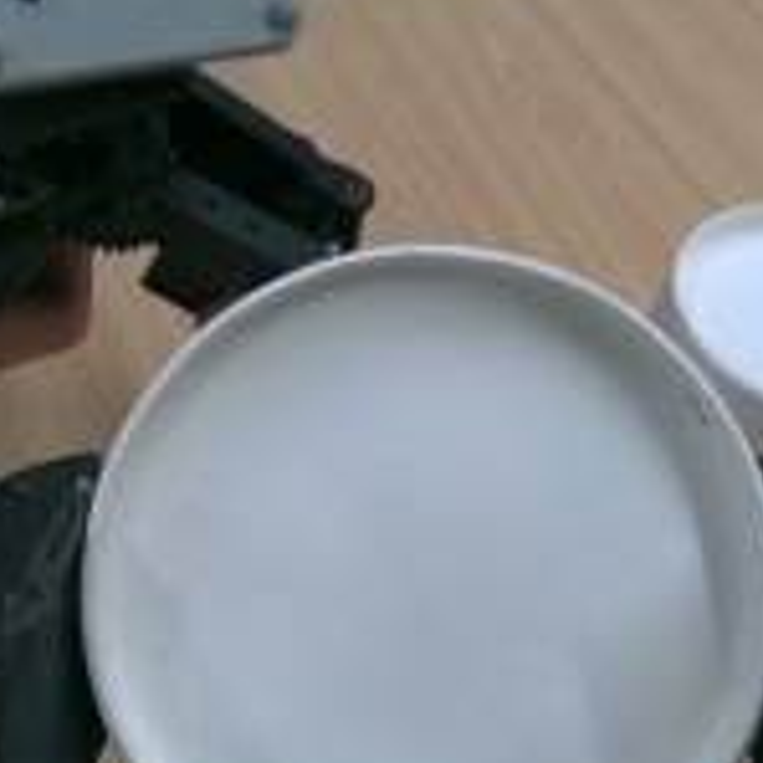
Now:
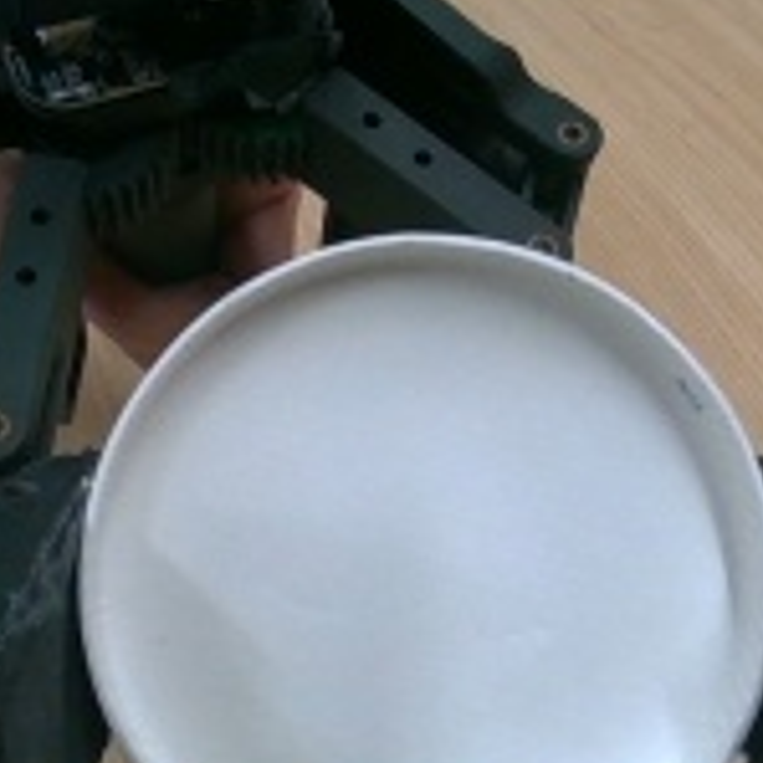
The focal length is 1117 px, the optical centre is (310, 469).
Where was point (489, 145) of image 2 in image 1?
moved
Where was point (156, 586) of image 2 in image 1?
moved
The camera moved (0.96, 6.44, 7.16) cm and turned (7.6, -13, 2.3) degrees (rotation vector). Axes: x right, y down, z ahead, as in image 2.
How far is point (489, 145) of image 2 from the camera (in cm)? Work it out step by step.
In image 1: it moved, so can't triangulate
Depth ≈ 18.4 cm
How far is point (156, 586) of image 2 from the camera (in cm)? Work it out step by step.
In image 1: it moved, so can't triangulate
Depth ≈ 8.8 cm
